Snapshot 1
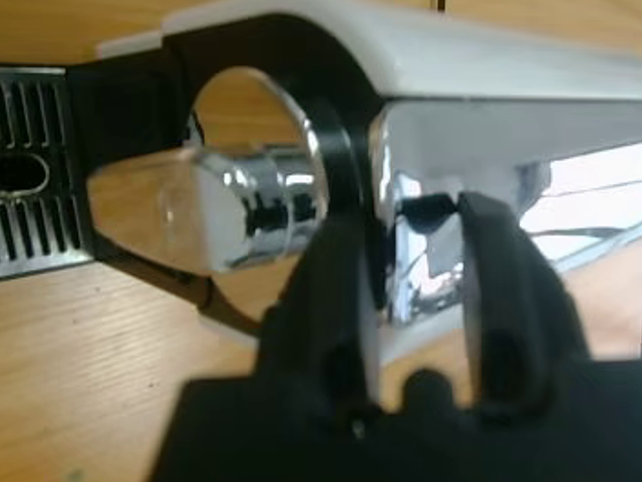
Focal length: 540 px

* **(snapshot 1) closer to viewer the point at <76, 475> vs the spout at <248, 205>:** the spout at <248, 205>
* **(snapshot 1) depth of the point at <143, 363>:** 313 millimetres
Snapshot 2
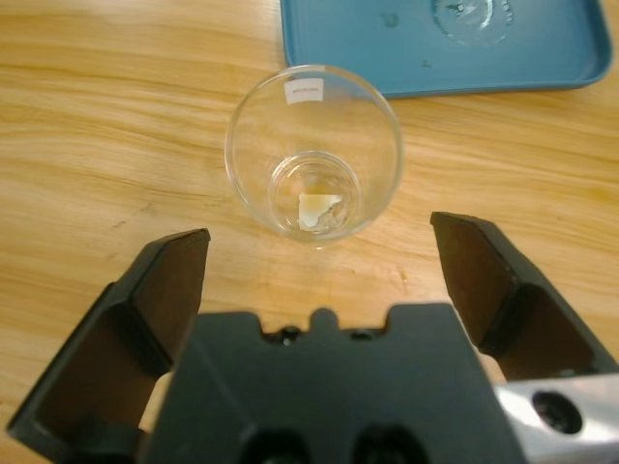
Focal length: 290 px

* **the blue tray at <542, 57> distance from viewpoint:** 205 millimetres
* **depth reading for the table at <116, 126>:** 199 millimetres
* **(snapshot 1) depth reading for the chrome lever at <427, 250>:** 120 millimetres
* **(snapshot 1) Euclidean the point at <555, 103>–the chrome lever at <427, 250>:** 64 millimetres
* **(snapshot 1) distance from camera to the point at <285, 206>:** 127 millimetres
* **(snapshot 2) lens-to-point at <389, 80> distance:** 202 millimetres
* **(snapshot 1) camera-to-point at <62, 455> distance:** 293 millimetres
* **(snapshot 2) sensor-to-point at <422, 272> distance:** 194 millimetres
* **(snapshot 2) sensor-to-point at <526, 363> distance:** 72 millimetres
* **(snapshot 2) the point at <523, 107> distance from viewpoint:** 204 millimetres
